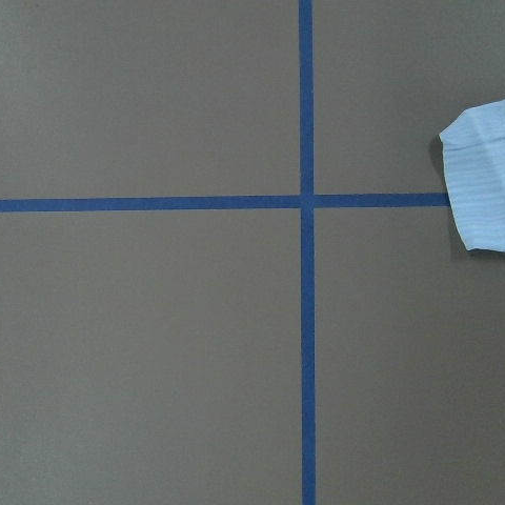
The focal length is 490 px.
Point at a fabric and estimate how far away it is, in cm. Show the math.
Position in the image: (484, 142)
Edge pixels: (482, 105), (482, 248)
Span in the image = 248 - 105 = 143 px
Physical span ≈ 10.4 cm
Depth = focal length · physical span / span in the image = 490 · 10.4 / 143 = 35.6 cm
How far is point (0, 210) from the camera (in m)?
0.390
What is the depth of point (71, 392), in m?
0.385
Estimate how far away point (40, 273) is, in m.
0.387
